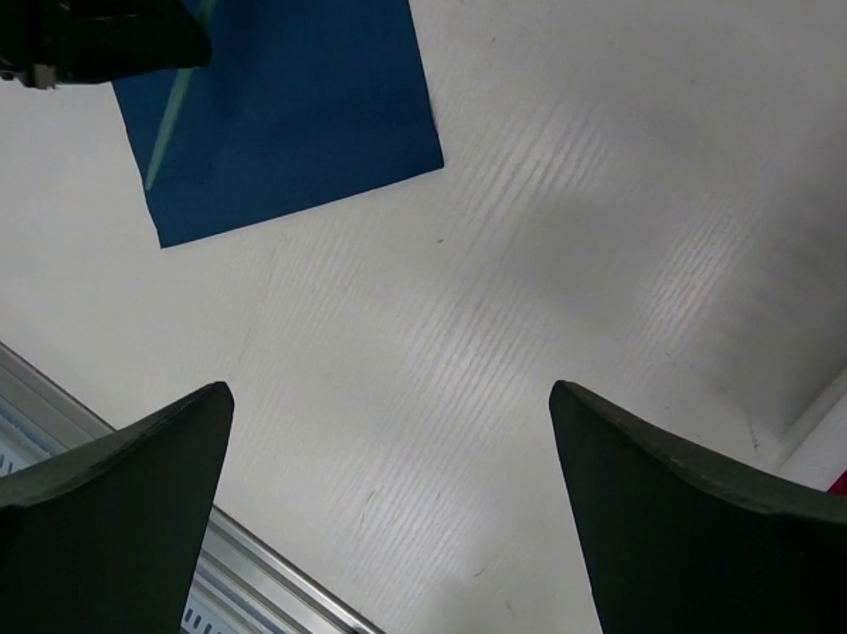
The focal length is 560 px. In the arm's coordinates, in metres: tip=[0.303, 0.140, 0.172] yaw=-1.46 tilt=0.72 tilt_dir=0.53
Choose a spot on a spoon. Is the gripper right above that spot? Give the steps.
Spoon: pixel (180, 91)
Going straight down, the gripper lands at: (496, 297)
Error right in the picture ≈ -0.194 m
Error up in the picture ≈ 0.116 m
Picture right, in the arm's axes = (cos(yaw), sin(yaw)) = (cos(-1.46), sin(-1.46)) = (0.111, -0.994)
Picture up, in the arm's axes = (-sin(yaw), cos(yaw)) = (0.994, 0.111)
Move = error right × picture right + error up × picture up = -0.194 × (0.111, -0.994) + 0.116 × (0.994, 0.111) = (0.094, 0.206) m
New position = tip + move = (0.303, 0.140) + (0.094, 0.206) = (0.397, 0.346) m
Distance to move = √(0.094² + 0.206²) = 0.226 m
Lined up (within 0.02 m)? 0.226 ≥ 0.02, so no
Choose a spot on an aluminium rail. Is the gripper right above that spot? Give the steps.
Aluminium rail: pixel (266, 609)
Going straight down, the gripper lands at: (496, 297)
Error right in the picture ≈ -0.168 m
Error up in the picture ≈ -0.252 m
Picture right, in the arm's axes = (cos(yaw), sin(yaw)) = (cos(-1.46), sin(-1.46)) = (0.111, -0.994)
Picture up, in the arm's axes = (-sin(yaw), cos(yaw)) = (0.994, 0.111)
Move = error right × picture right + error up × picture up = -0.168 × (0.111, -0.994) + (-0.252) × (0.994, 0.111) = (-0.269, 0.139) m
New position = tip + move = (0.303, 0.140) + (-0.269, 0.139) = (0.034, 0.279) m
Distance to move = √((-0.269)² + 0.139²) = 0.303 m
Lined up (within 0.02 m)? 0.303 ≥ 0.02, so no
